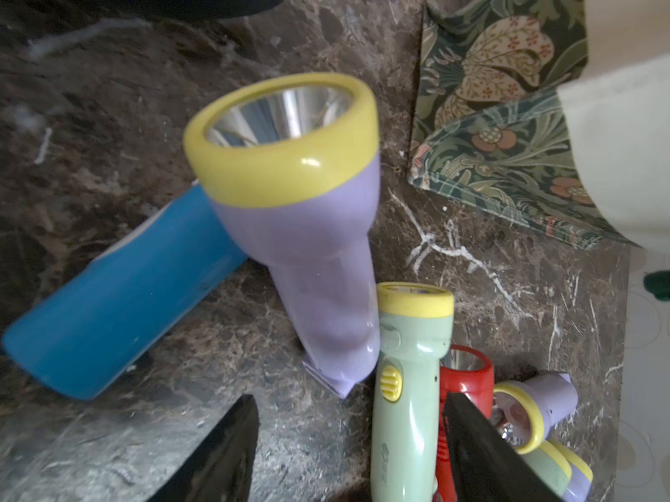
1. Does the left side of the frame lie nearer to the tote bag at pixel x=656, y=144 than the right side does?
no
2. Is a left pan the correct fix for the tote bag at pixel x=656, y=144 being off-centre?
no
